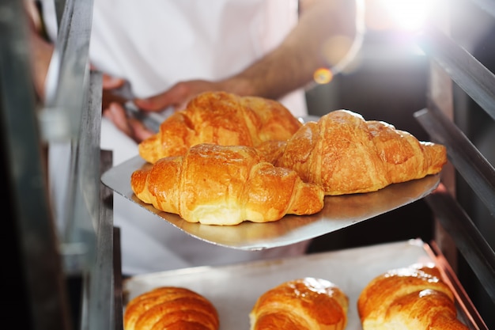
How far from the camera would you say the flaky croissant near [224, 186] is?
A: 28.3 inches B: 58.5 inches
A
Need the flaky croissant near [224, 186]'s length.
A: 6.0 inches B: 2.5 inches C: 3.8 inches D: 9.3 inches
A
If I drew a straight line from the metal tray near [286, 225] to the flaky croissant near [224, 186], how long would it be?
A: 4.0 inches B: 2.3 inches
B
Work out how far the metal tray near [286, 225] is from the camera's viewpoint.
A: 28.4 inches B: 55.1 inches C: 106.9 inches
A
